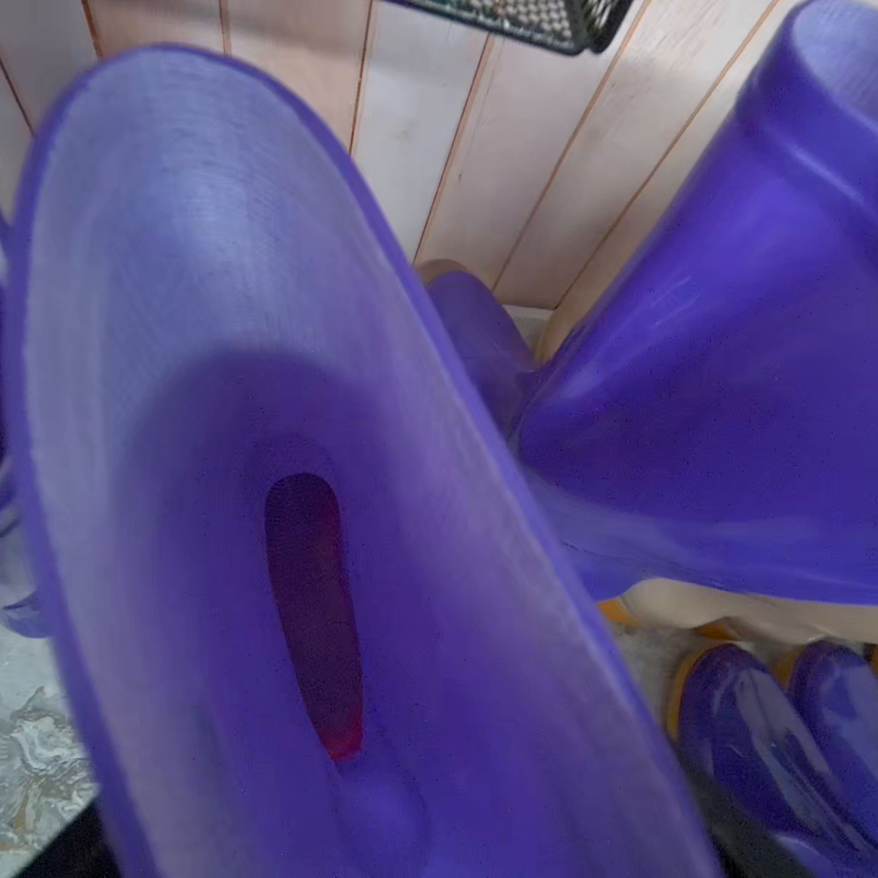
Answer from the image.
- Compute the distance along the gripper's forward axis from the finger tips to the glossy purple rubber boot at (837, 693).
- around 6.1 in
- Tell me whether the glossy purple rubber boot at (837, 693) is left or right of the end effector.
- right
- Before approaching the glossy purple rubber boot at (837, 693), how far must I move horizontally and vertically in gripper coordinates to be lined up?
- 11.1 in right, then 7.5 in down
